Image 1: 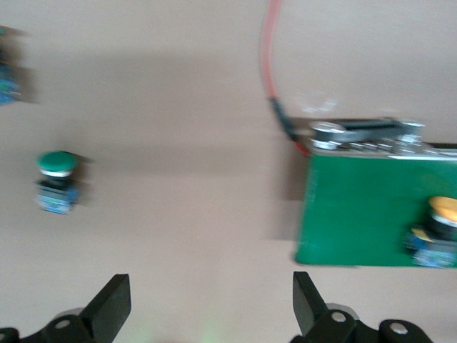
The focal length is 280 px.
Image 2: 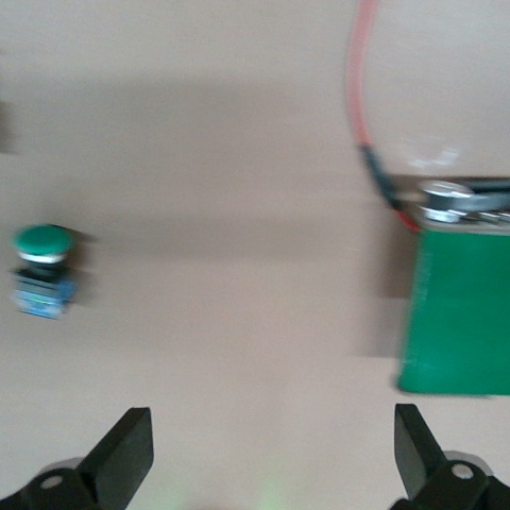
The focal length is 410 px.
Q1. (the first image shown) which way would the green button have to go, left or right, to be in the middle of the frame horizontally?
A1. right

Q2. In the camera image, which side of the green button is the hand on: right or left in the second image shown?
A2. right

